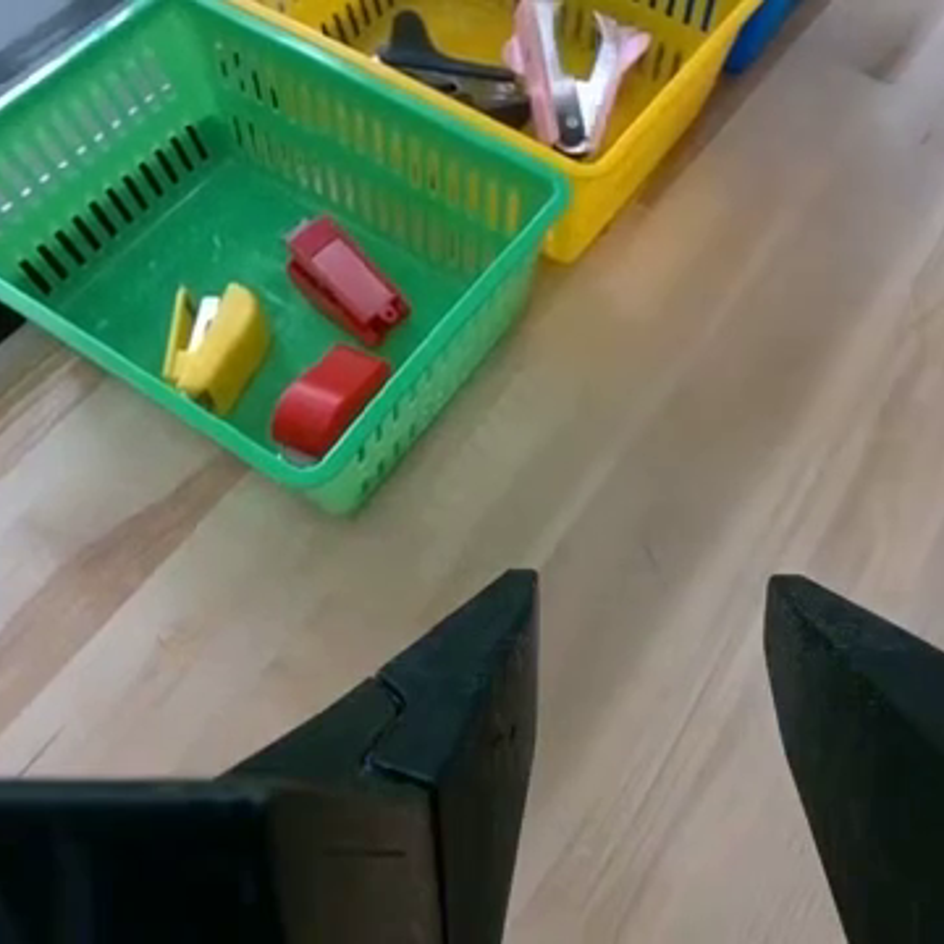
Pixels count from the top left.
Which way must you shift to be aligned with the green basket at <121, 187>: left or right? left
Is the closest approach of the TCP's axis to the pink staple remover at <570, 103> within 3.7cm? no
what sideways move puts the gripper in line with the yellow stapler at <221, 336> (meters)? 0.116m left
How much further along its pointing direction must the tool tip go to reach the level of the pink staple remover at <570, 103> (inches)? ~8.7in
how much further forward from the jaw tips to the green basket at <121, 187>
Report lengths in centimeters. ~19.1cm
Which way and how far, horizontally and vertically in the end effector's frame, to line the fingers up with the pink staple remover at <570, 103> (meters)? 0.015m left, then 0.078m up
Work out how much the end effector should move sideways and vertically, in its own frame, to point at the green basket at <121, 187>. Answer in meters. 0.159m left, then 0.051m up
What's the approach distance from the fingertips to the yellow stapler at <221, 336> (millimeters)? ~150mm
